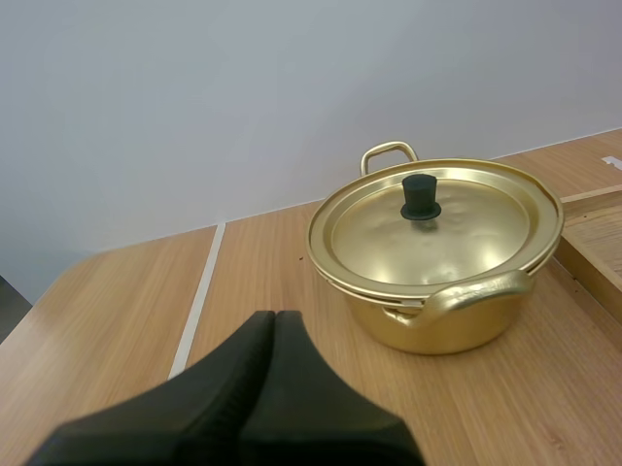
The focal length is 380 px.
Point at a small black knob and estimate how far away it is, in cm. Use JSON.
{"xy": [419, 197], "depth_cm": 24.8}
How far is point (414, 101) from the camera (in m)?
0.418
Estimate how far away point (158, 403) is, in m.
0.064
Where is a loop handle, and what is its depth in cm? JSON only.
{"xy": [475, 292], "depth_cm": 17.2}
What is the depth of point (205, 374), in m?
0.078
